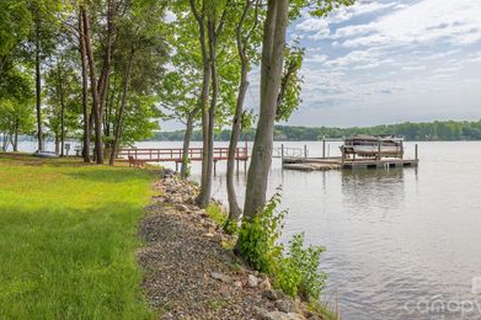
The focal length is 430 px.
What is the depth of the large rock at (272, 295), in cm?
671.5
